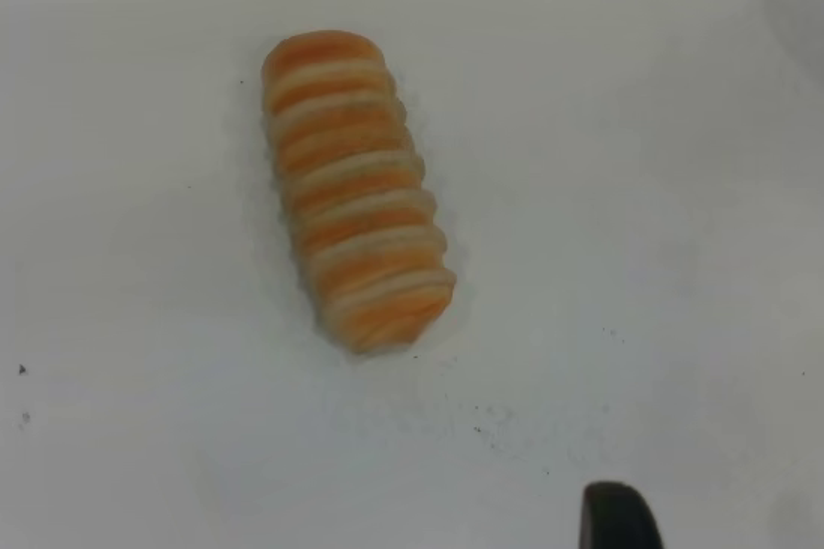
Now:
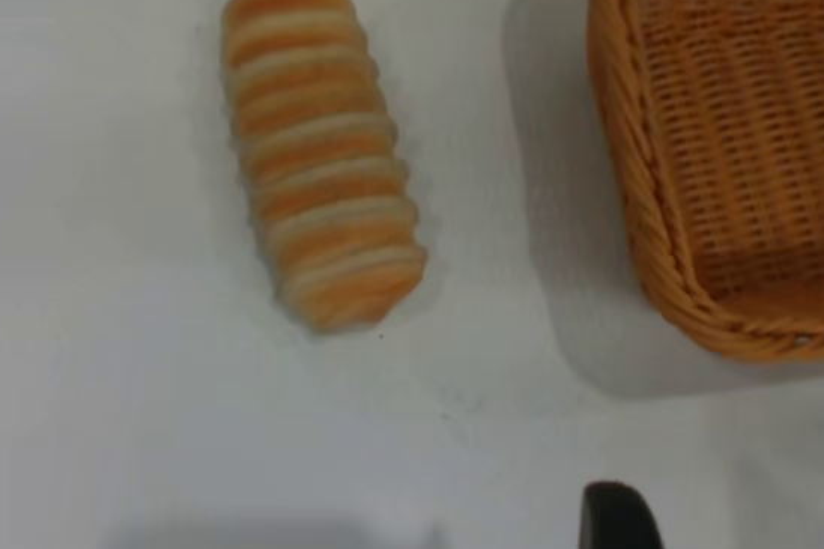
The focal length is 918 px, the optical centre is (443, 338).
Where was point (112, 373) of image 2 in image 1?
[169, 398]
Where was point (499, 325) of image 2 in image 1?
[527, 343]
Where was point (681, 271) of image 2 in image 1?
moved
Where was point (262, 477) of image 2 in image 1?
[308, 490]
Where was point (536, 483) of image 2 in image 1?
[566, 491]
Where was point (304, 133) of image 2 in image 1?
[339, 170]
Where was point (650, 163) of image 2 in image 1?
moved
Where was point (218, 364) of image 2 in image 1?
[266, 387]
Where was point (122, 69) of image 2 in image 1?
[173, 121]
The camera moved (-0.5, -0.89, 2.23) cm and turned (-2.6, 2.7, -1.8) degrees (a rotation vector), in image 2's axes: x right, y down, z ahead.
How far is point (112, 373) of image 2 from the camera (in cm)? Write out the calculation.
Same point in image 1: (169, 398)
Lens distortion: small
Without the rotation = (169, 398) rotated by (2.6, -2.7, 1.8) degrees = (121, 347)
Shift in y = 347 - 373 = -26 px
Pixels from centre = 347 - 338 = 9 px
Depth = (focal length * move down - pixels from centre * move ahead) / shift = (918 * (-0.89) - 9 * 2.23) / (-26) = (-817.02 - 20.07) / (-26) = -837.09 / (-26) = 32.2 cm
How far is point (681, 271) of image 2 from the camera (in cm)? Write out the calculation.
Same point in image 1: it moved, so can't triangulate
Depth by eye ~ 30.6 cm
